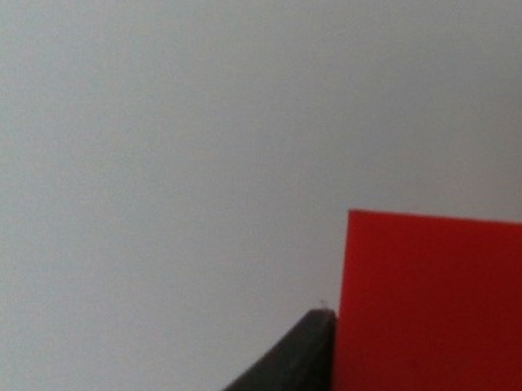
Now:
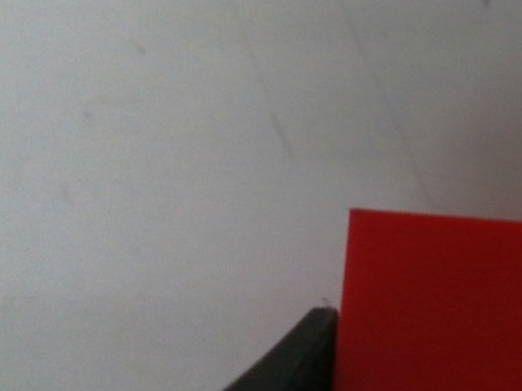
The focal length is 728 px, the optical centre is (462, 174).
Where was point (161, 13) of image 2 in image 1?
out of view
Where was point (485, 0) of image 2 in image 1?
out of view
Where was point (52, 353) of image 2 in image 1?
out of view
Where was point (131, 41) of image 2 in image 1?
out of view
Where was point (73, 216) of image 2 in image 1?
out of view
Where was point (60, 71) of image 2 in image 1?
out of view
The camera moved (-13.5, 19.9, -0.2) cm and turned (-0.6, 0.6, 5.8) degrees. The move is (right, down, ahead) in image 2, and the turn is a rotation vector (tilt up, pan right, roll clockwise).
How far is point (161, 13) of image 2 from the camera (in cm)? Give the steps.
In image 1: out of view, so can't triangulate
Estimated depth ≈ 17.4 cm
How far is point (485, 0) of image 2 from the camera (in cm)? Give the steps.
In image 1: out of view, so can't triangulate
Estimated depth ≈ 17.6 cm
